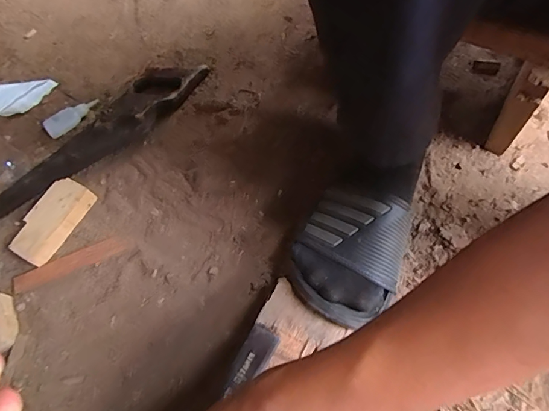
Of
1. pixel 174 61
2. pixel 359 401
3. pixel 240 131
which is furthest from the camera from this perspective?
pixel 174 61

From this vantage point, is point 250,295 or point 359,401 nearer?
point 359,401

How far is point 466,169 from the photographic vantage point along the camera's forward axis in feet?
1.60

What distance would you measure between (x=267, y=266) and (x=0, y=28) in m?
0.63

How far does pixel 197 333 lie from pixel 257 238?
11.9 cm

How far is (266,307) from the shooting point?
367 mm

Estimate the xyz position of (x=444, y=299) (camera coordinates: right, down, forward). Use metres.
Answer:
(0.076, 0.042, 0.184)

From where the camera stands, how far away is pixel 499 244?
0.19m

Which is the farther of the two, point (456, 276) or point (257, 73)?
point (257, 73)

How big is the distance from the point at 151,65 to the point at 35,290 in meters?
0.37

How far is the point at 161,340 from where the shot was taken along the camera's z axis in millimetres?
421

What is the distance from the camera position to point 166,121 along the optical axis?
1.839ft

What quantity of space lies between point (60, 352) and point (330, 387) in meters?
0.35

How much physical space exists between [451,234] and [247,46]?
40.6cm

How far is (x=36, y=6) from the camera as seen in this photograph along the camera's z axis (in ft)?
2.35

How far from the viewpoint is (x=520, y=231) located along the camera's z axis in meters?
0.18

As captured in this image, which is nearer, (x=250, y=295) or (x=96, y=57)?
(x=250, y=295)

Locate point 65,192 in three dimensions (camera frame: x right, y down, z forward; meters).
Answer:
(-0.258, -0.016, 0.495)

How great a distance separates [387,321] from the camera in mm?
199

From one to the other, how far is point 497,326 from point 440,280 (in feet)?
0.11

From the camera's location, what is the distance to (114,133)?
1.790ft

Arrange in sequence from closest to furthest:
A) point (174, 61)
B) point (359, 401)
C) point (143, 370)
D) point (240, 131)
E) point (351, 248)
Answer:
point (359, 401) < point (351, 248) < point (143, 370) < point (240, 131) < point (174, 61)

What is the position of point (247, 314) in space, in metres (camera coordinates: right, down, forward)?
(-0.029, 0.113, 0.427)
